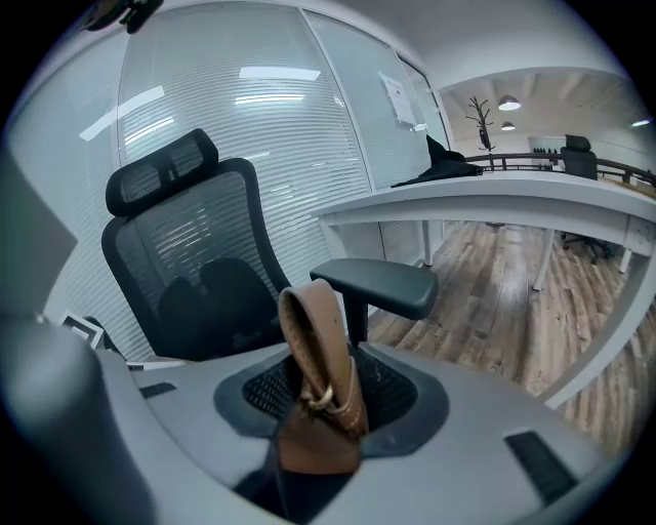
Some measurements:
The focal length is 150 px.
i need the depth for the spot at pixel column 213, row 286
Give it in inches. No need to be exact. Around 14 in.
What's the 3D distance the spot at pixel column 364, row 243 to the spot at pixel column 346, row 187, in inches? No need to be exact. Around 13 in.
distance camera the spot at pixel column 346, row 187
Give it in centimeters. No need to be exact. Around 73 cm.
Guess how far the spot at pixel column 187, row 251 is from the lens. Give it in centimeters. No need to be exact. Around 32 cm.
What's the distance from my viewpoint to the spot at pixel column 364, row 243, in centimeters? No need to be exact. Around 86 cm.
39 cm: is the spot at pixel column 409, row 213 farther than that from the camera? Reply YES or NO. NO.
